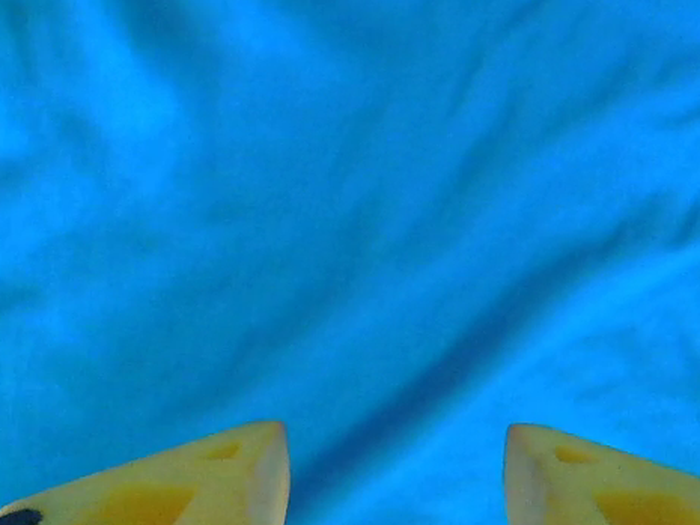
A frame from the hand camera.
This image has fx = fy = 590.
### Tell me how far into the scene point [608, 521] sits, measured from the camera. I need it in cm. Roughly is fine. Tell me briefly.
Close to 7 centimetres.

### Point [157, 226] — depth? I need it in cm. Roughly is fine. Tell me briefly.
Roughly 17 centimetres from the viewpoint.

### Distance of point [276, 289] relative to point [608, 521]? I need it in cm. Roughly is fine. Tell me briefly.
Around 13 centimetres.

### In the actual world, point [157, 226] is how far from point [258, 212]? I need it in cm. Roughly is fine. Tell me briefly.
Roughly 3 centimetres.

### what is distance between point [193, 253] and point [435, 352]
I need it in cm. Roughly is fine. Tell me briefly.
They're about 9 centimetres apart.

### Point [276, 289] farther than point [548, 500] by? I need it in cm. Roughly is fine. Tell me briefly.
12 centimetres behind.

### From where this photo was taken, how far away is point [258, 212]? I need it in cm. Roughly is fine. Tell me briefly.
About 18 centimetres.

